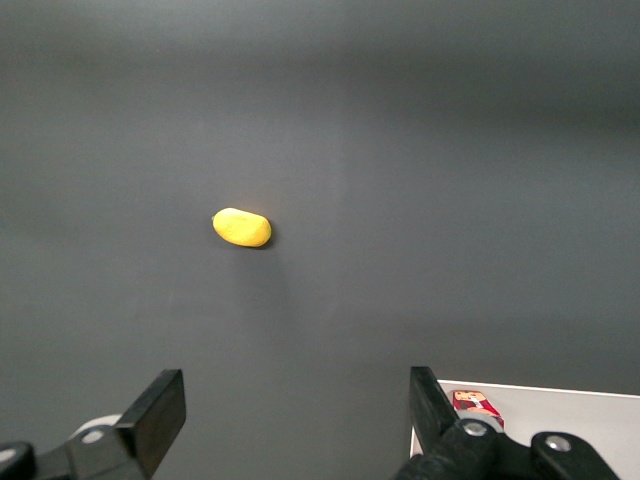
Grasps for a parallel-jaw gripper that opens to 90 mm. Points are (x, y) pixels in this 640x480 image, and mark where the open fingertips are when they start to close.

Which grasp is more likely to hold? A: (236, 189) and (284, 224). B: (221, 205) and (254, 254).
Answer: B

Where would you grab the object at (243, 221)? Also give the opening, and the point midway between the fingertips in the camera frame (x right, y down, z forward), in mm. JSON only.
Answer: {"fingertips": [[238, 250], [250, 205]], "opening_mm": 67, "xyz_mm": [-116, -25, 573]}

